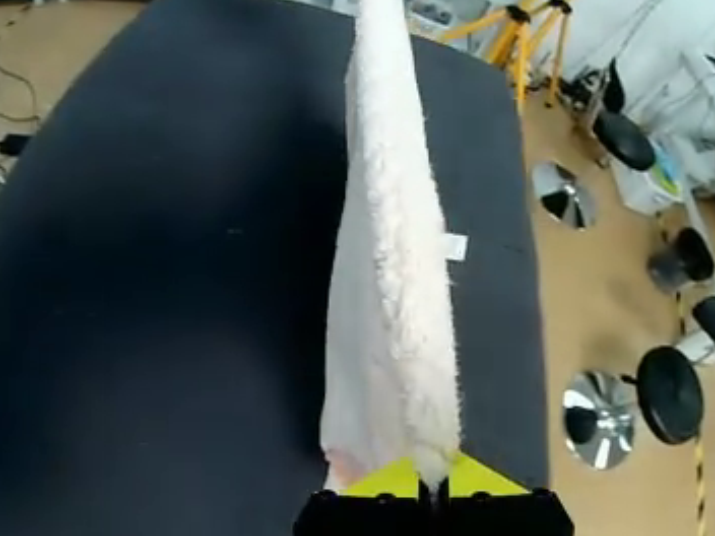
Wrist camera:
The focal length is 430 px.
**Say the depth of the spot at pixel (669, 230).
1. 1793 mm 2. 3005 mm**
1

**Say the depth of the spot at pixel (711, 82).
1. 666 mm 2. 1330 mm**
2

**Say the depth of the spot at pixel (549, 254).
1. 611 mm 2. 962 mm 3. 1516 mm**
3

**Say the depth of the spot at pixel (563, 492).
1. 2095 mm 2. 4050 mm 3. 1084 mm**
3

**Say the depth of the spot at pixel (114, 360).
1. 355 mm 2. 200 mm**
1

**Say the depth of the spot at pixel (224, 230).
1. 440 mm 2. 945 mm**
1

